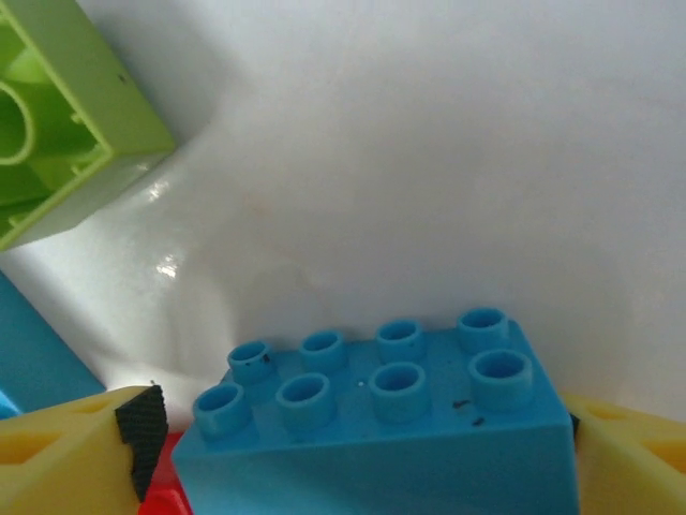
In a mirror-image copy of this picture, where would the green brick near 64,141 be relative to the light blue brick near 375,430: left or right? right
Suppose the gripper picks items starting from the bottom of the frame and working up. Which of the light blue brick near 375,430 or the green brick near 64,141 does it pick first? the light blue brick
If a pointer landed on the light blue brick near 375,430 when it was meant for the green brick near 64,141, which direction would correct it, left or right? left
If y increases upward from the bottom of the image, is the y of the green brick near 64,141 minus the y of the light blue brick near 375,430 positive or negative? positive
